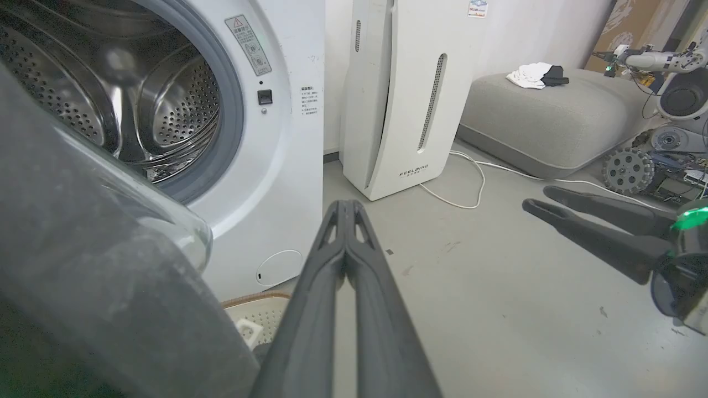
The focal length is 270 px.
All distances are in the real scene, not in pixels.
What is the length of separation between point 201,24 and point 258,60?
3.19 inches

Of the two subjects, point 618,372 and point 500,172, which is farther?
point 500,172

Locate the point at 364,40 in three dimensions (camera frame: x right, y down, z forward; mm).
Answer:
(39, -420, 747)

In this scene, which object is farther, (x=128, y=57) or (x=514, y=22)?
(x=514, y=22)

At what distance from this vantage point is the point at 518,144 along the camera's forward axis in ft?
3.86

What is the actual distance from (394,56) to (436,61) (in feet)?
0.48

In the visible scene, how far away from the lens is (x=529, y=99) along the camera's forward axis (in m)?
1.07

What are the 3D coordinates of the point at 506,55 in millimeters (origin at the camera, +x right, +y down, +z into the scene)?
(809, -699, 1364)

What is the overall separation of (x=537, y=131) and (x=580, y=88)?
0.26 m

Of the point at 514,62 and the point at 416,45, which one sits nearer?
the point at 416,45

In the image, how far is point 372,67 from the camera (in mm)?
754

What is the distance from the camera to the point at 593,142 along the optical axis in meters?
1.04

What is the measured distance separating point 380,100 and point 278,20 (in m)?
0.46

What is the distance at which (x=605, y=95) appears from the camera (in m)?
1.03

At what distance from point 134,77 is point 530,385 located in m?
1.09

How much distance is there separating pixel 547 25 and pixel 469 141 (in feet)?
2.52

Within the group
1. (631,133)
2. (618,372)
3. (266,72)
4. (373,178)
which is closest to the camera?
(266,72)

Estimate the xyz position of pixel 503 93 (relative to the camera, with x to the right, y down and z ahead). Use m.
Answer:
(0.662, -0.420, 1.149)

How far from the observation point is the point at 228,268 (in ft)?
1.80

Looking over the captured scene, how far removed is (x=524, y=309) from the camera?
0.68 metres

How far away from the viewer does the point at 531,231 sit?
0.91m

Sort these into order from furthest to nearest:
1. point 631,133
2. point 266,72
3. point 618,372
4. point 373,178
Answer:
point 631,133 > point 373,178 > point 618,372 > point 266,72

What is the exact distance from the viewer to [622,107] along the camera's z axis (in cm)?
102.2
